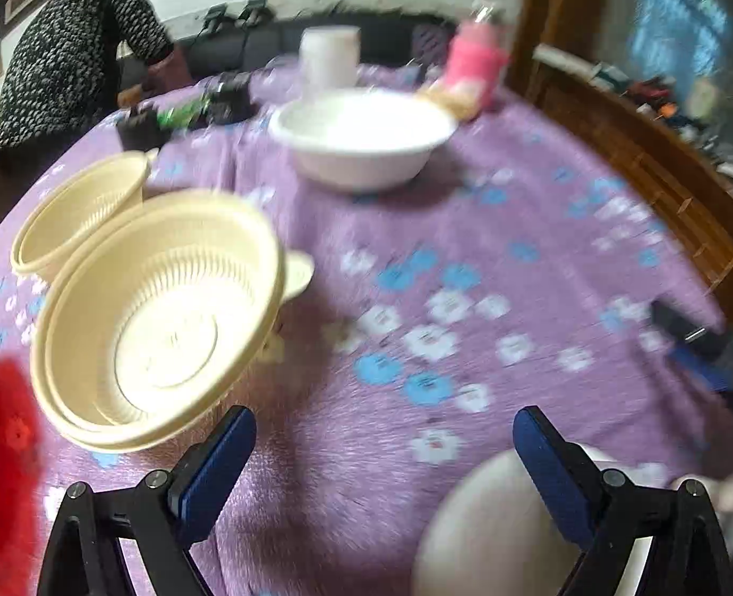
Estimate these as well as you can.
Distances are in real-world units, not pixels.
The direct distance between the point at (217, 65) and the point at (306, 80) works out to 106.9 cm.
The estimated depth of the point at (306, 80) from the camera is 40.1 cm.
From the camera's viewpoint, the farther of the point at (160, 277) and the point at (529, 520) is the point at (160, 277).
